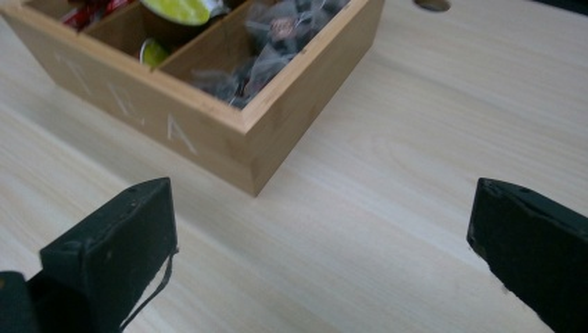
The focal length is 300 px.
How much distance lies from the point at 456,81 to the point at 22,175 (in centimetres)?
39.5

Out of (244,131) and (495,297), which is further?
(495,297)

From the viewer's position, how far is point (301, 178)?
0.235m

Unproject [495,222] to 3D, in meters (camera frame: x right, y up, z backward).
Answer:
(0.052, -0.014, -0.077)

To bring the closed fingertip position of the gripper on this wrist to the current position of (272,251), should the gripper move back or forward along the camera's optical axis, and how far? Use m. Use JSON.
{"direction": "forward", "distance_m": 0.090}

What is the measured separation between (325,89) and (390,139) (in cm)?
7.1

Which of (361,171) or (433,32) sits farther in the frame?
(433,32)

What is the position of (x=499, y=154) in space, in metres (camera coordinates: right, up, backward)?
(0.177, 0.010, -0.256)

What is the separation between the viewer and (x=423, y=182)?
0.238 metres

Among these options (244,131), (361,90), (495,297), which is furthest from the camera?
(361,90)

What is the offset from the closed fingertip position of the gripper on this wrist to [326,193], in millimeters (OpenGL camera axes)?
(16, -14, -117)

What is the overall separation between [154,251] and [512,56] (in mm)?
410

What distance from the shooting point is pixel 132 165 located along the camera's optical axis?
236 mm

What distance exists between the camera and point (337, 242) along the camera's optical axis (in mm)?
208

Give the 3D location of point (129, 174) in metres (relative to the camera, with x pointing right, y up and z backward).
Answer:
(-0.127, -0.006, -0.232)

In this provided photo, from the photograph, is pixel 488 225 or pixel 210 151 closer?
pixel 488 225

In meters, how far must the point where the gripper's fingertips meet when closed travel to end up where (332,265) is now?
0.106

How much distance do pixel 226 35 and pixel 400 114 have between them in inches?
6.53

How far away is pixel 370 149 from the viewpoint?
0.834 ft

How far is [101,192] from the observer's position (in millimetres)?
223

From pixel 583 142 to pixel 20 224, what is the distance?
45.6 centimetres

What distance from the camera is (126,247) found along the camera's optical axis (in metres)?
0.065

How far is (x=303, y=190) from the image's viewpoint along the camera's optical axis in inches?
9.02

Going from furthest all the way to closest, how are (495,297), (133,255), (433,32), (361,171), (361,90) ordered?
(433,32), (361,90), (361,171), (495,297), (133,255)

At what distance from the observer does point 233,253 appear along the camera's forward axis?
201 millimetres

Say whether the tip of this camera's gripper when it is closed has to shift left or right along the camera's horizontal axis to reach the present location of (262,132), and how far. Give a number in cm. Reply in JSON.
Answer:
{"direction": "left", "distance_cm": 2.7}

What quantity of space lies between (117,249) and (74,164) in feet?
0.726
